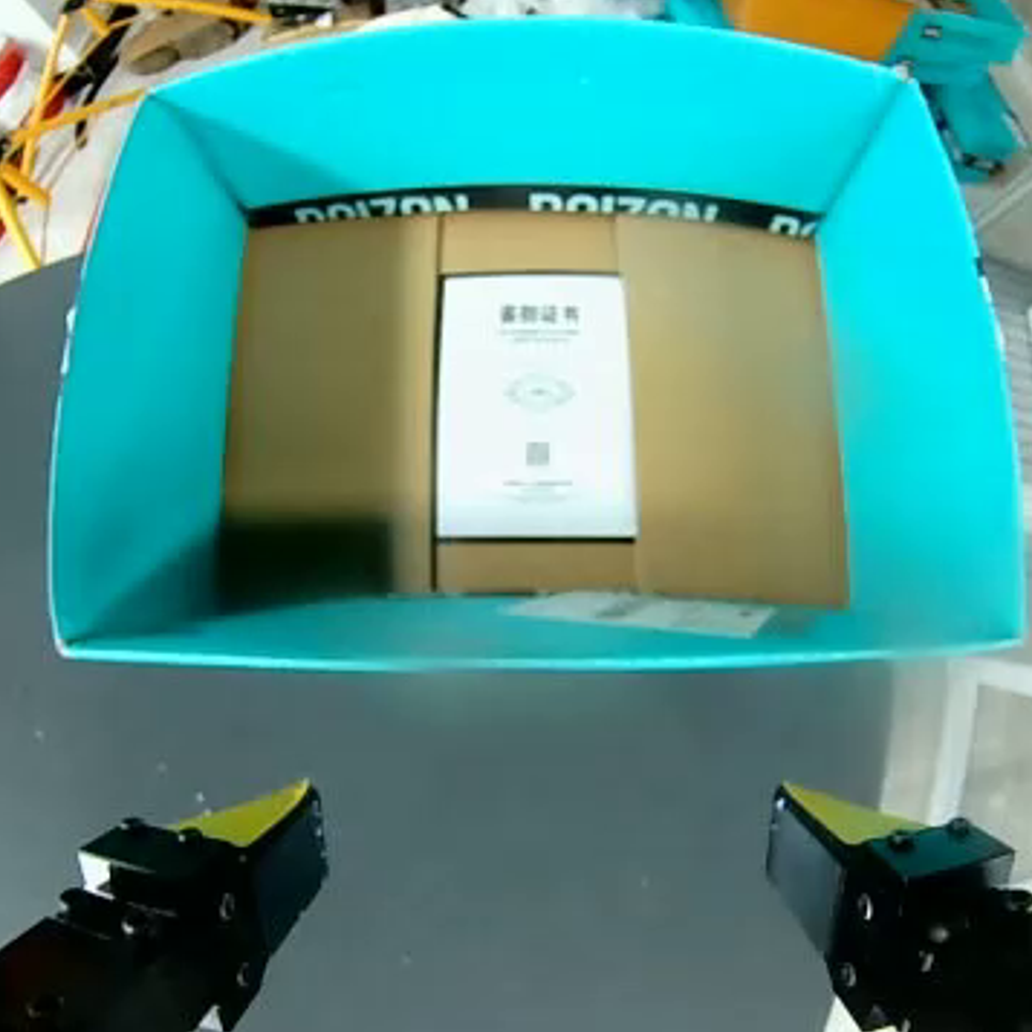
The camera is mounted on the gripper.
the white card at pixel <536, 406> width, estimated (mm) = 113
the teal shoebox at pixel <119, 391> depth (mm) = 226
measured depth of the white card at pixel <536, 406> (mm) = 345
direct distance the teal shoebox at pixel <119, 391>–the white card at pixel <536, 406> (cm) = 22.9
